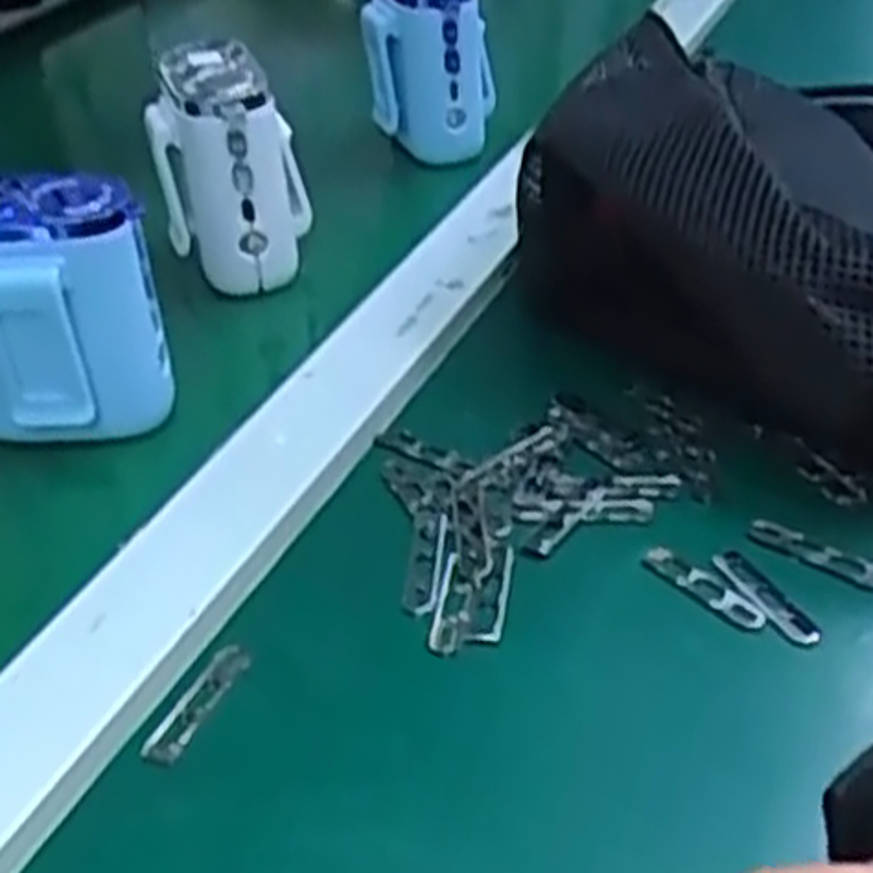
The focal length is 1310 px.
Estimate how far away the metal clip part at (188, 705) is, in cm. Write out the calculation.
Edge pixels: (243, 648), (151, 763)
True span ≈ 3.9 cm
Span in pixels = √((243 - 151)² + (763 - 648)²) = 147 px
Distance = focal length × true span / span in pixels = 1310 × 3.9 / 147 = 34.8 cm
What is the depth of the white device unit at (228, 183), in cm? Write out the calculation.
Edge pixels: (194, 41), (252, 296)
True span ≈ 10.6 cm
Span in pixels = √((252 - 194)² + (296 - 41)²) = 262 px
Distance = focal length × true span / span in pixels = 1310 × 10.6 / 262 = 53.0 cm
